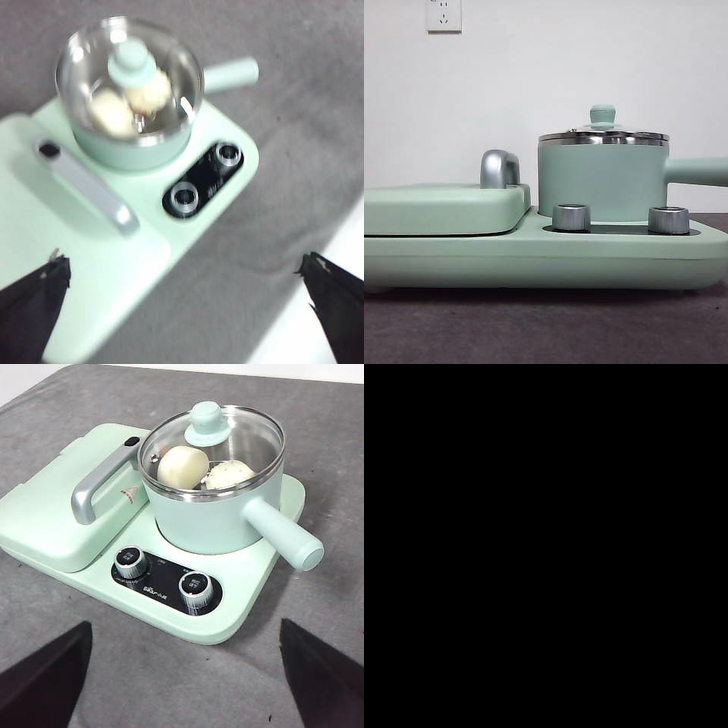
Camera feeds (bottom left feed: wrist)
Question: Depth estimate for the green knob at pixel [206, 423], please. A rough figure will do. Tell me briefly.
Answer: Its depth is about 34 cm.

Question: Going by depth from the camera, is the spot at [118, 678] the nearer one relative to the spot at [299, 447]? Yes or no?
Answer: yes

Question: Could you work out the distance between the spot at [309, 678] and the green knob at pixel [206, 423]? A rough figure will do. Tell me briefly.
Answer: Best guess: 29 cm.

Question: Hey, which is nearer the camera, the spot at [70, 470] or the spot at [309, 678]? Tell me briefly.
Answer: It looks like the spot at [309, 678] is nearer.

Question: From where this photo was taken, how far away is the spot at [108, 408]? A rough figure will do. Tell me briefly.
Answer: The camera is 81 cm from the spot at [108, 408].

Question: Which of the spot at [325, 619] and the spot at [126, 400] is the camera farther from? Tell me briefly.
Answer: The spot at [126, 400], it's more distant.

